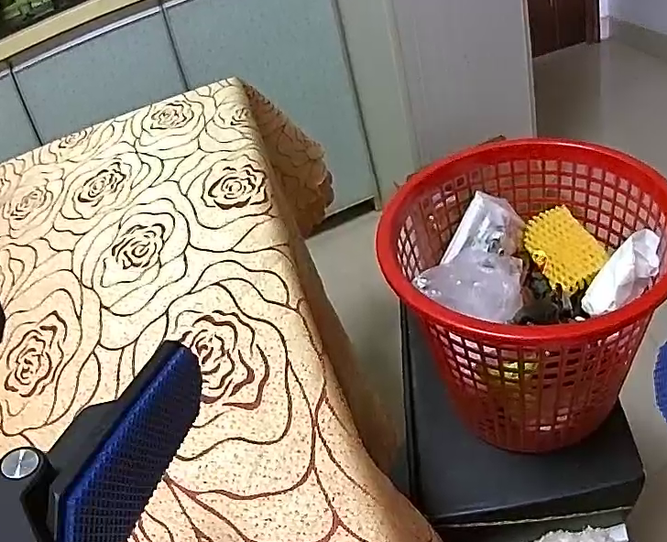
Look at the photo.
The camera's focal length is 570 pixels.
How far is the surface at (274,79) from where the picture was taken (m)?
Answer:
approximately 1.23 metres
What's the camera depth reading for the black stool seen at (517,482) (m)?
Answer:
approximately 0.40 metres
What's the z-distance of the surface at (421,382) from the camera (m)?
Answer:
approximately 0.49 metres
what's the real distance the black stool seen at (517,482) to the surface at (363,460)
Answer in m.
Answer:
approximately 0.21 metres
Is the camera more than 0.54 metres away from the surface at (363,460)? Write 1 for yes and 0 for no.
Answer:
0
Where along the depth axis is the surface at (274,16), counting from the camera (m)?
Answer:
approximately 1.14 metres
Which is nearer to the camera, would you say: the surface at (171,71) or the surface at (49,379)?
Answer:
the surface at (49,379)
